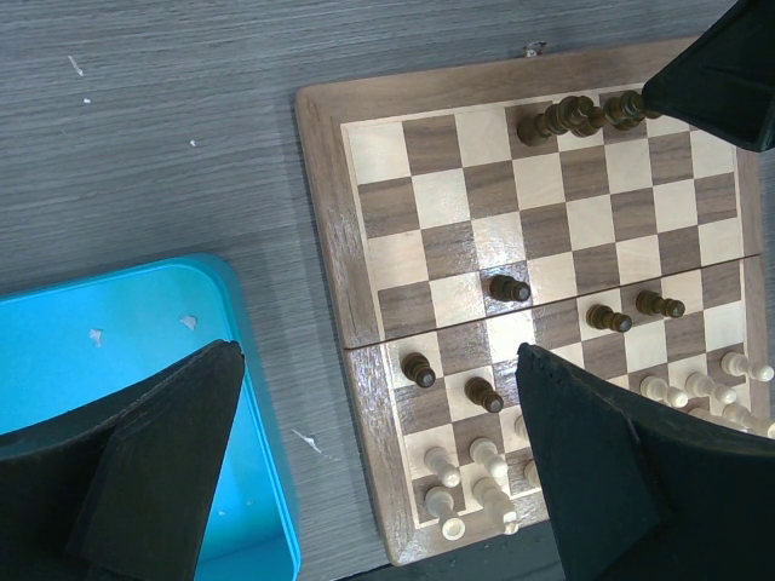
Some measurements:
Looking at this image, is the blue tray at 130,311 placed to the right or the left of the dark pawn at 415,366?
left

The board square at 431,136 doesn't move. Which way, right or left, does the blue tray at 130,311 need to travel in the image to reach it?
right

As seen in the frame, should the blue tray at 130,311 be carried up or down to reach the board square?
up

